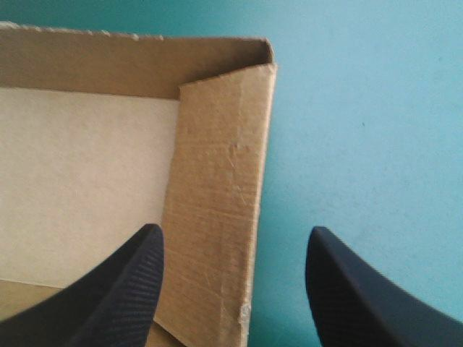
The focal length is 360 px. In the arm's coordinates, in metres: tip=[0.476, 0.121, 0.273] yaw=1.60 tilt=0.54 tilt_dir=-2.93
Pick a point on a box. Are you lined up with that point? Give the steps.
Box: pixel (129, 131)
Going straight down, the gripper lands at: (253, 230)
Gap right in the picture ≈ -0.112 m
Gap up in the picture ≈ 0.084 m
Picture right, in the arm's axes = (cos(yaw), sin(yaw)) = (cos(1.60), sin(1.60)) = (-0.029, 1.000)
Picture up, in the arm's axes = (-sin(yaw), cos(yaw)) = (-1.000, -0.029)
Move = gap right × picture right + gap up × picture up = -0.112 × (-0.029, 1.000) + 0.084 × (-1.000, -0.029) = (-0.081, -0.114) m
New position = tip + move = (0.476, 0.121) + (-0.081, -0.114) = (0.395, 0.007) m
Distance to move = √((-0.081)² + (-0.114)²) = 0.140 m
Lined up (within 0.02 m)? 0.140 ≥ 0.02, so no
